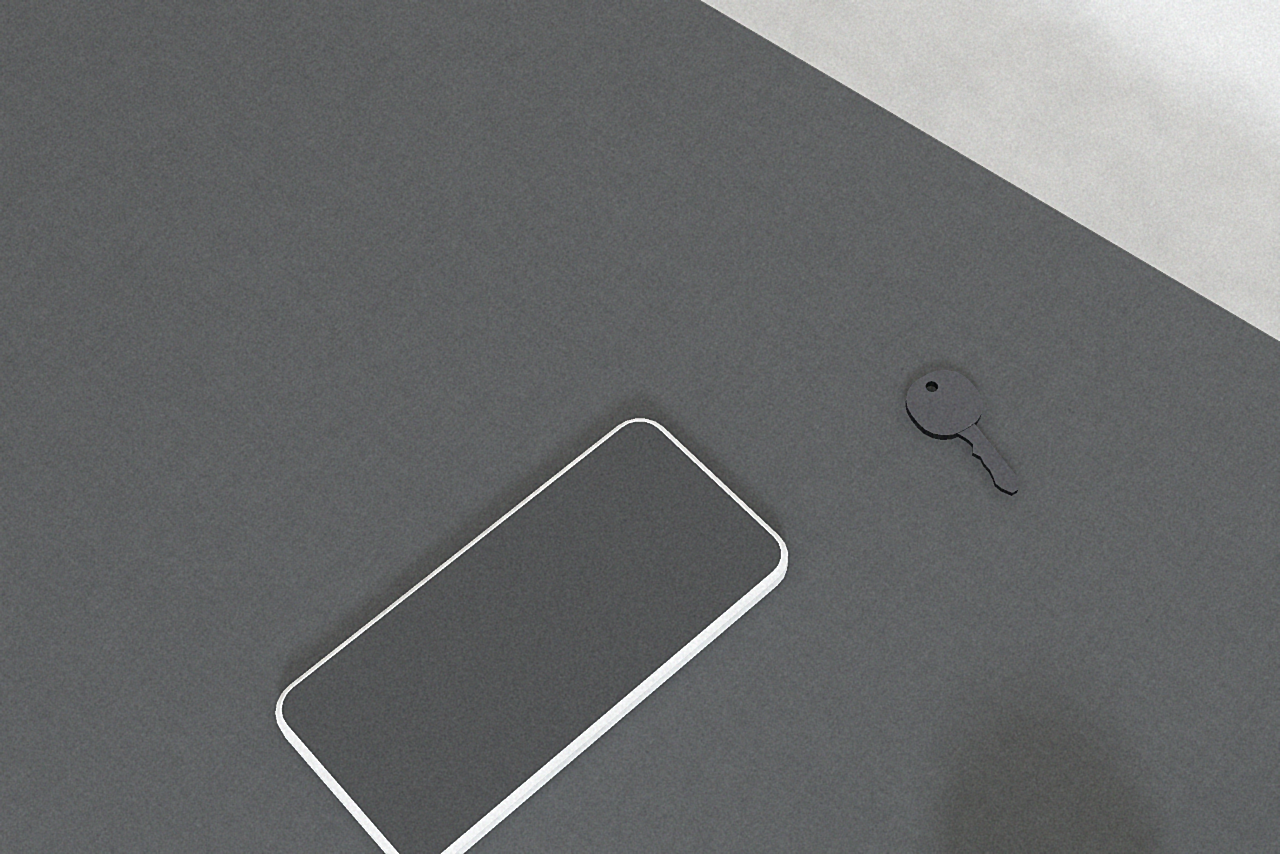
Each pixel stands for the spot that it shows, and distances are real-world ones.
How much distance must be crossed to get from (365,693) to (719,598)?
0.107 m

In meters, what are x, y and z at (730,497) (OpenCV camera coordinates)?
(0.028, 0.021, 0.603)

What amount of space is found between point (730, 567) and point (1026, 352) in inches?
4.93

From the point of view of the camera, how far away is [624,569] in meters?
0.592

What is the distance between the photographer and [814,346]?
639mm

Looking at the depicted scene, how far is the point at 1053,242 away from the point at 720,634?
180 millimetres

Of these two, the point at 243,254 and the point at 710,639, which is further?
the point at 243,254

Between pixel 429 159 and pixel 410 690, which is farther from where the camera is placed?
pixel 429 159

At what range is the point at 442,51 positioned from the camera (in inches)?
27.80

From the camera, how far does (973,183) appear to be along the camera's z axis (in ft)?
2.198

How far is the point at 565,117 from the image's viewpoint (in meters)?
0.689

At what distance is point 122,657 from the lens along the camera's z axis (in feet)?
1.940

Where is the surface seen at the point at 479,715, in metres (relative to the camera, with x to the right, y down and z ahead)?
(-0.046, 0.083, 0.570)

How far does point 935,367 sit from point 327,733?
0.223 meters

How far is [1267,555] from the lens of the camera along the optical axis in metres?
0.597

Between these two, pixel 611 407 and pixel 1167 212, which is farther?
pixel 1167 212

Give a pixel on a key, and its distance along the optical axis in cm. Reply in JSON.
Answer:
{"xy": [957, 420], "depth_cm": 62.0}

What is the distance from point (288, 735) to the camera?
1.870 feet
